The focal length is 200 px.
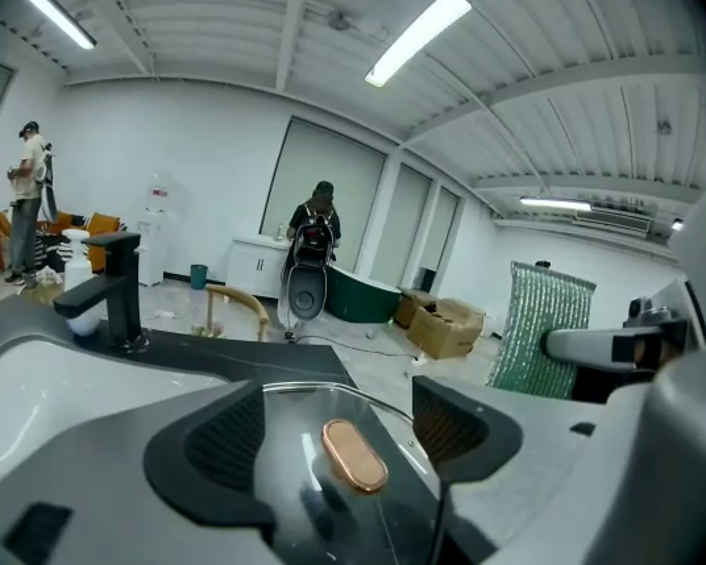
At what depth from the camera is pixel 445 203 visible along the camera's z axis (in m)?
3.613

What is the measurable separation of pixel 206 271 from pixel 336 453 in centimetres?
278.5

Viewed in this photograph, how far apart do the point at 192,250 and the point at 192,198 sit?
692mm

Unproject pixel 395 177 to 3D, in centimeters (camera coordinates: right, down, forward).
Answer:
(70.8, -171.1, 298.6)

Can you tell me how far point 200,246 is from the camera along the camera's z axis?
218.3 centimetres

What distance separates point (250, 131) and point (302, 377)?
10.022ft

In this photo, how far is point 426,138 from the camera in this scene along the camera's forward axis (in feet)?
8.539

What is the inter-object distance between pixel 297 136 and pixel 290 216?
3.862 feet

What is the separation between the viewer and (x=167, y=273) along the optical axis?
80.82 inches

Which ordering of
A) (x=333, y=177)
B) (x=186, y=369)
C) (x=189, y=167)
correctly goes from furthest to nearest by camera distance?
1. (x=333, y=177)
2. (x=189, y=167)
3. (x=186, y=369)

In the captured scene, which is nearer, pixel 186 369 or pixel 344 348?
pixel 186 369

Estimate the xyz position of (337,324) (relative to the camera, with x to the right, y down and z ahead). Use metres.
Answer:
(-0.188, 0.530, 2.442)

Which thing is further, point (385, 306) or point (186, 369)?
point (385, 306)

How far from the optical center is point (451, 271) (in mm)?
3894

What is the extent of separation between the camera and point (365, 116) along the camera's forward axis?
2.335 m

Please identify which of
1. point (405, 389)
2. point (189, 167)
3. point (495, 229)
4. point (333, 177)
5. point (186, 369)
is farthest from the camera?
point (495, 229)

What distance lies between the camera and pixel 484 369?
219.9 centimetres

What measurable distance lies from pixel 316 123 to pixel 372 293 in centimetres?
255.6

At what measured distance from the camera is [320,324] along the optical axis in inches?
90.09

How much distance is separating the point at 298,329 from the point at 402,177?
2.931 meters

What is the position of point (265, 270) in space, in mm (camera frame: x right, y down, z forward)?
(-997, -138, 2132)

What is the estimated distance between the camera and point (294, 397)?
27.0 centimetres

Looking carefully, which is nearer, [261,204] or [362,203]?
[261,204]
